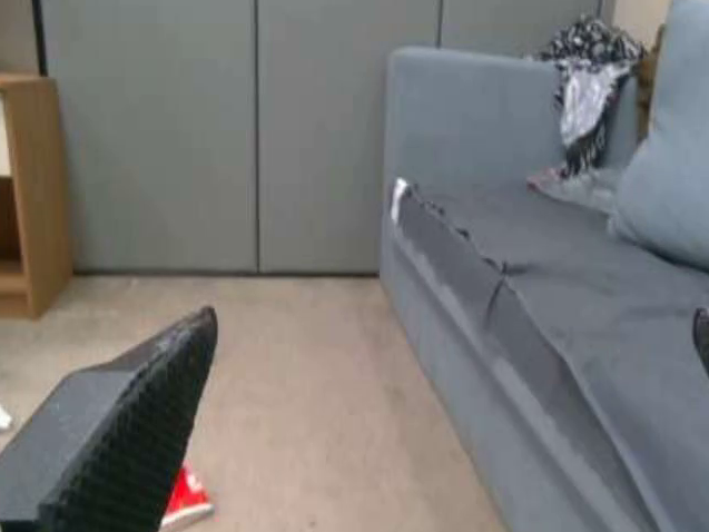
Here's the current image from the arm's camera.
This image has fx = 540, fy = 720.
From the look of it, pixel (601, 237) is 1.05 metres from the camera.
A string stretched from pixel (301, 163) to pixel (601, 237) would measure 0.91 metres.
The distance from the camera to pixel (28, 46) is 1.50 metres.
